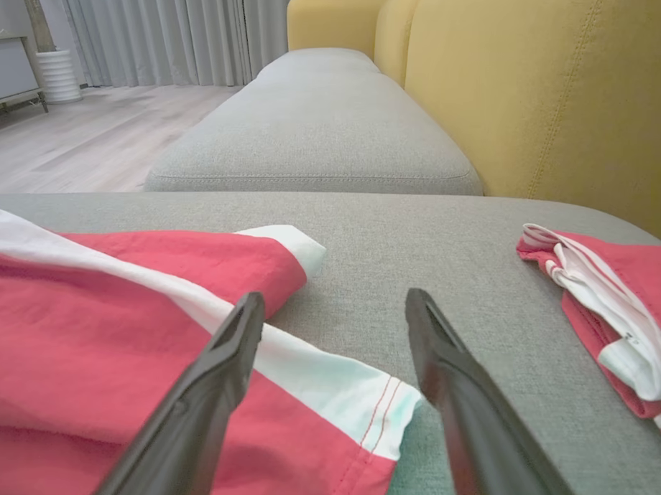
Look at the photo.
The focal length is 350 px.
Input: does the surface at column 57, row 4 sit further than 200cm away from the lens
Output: yes
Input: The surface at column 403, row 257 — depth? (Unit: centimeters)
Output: 26.1cm
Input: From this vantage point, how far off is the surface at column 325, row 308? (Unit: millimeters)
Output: 210mm
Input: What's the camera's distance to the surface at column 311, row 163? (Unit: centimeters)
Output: 55.0cm
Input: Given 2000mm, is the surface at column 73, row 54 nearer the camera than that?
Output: no
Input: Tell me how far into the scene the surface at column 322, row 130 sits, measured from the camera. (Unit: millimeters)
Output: 622mm
